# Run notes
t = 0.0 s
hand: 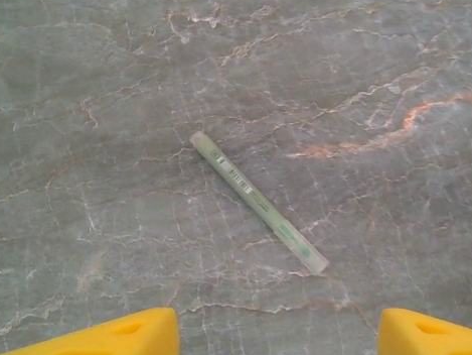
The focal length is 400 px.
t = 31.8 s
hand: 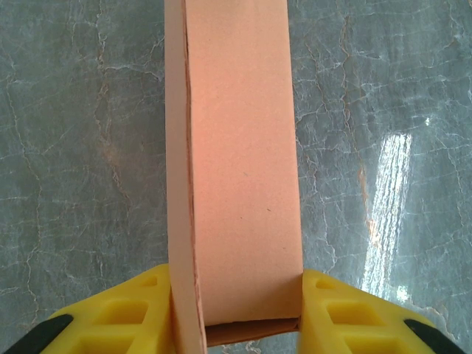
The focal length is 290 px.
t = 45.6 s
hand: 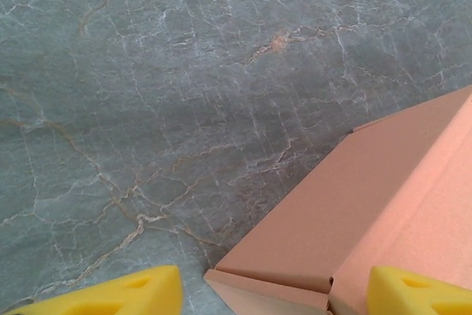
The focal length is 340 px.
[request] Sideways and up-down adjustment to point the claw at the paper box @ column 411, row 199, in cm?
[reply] It needs 4.9 cm to the right and 0.6 cm up.
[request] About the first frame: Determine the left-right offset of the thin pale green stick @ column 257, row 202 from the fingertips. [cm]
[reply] Something like 1.3 cm to the left.
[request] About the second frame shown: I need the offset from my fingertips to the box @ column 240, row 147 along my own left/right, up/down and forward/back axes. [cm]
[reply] Go 0.1 cm to the right, 4.4 cm up and 0.7 cm forward.
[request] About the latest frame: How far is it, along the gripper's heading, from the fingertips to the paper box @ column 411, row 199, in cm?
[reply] 3.2 cm from the fingertips.
